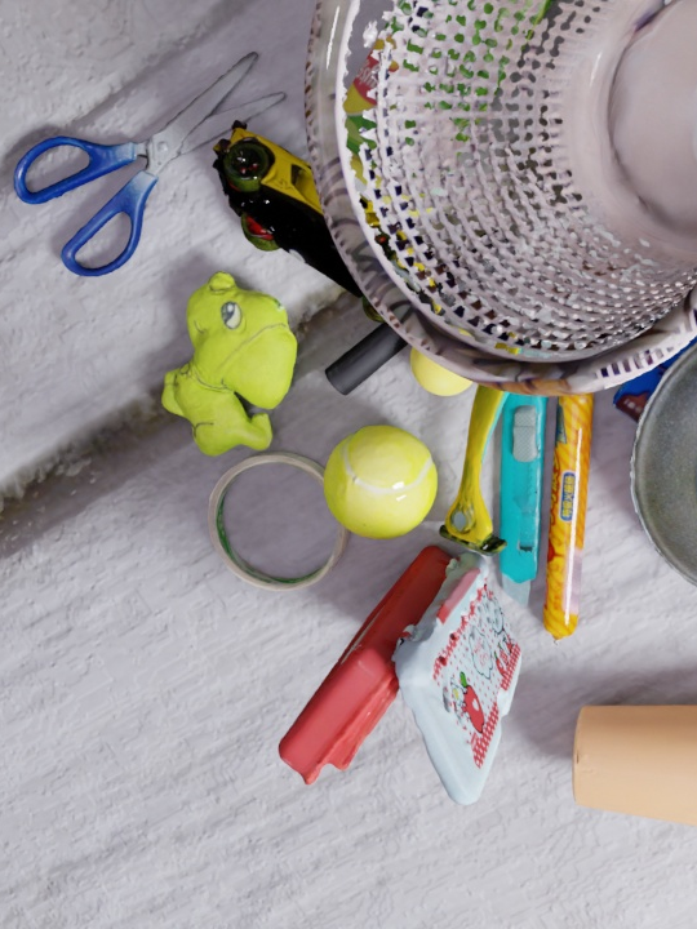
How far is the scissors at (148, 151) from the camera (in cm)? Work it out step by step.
Opposite edges: (61, 249), (285, 95)
Real span across the view ≈ 15.6 cm
Span in the image = √((285 − 61)² + (249 − 95)²) = 272 px
Focal length ≈ 1180 px
Distance = focal length × real span ÷ span in the image = 1180 × 15.6 ÷ 272 = 67.7 cm
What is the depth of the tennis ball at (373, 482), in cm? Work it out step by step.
Opposite edges: (323, 482), (437, 482)
Real span across the view ≈ 6.6 cm
Span in the image = 437 − 323 = 114 px
Distance = focal length × real span ÷ span in the image = 1180 × 6.6 ÷ 114 = 68.3 cm
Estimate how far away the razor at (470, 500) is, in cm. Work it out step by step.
Opposite edges: (502, 391), (464, 546)
Real span across the view ≈ 9.1 cm
Span in the image = √((502 − 464)² + (546 − 391)²) = 160 px
Distance = focal length × real span ÷ span in the image = 1180 × 9.1 ÷ 160 = 67.1 cm
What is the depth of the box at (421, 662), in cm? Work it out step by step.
Opposite edges: (473, 554), (311, 783)
Real span across the view ≈ 14.9 cm
Span in the image = √((473 − 311)² + (783 − 554)²) = 281 px
Distance = focal length × real span ÷ span in the image = 1180 × 14.9 ÷ 281 = 62.6 cm
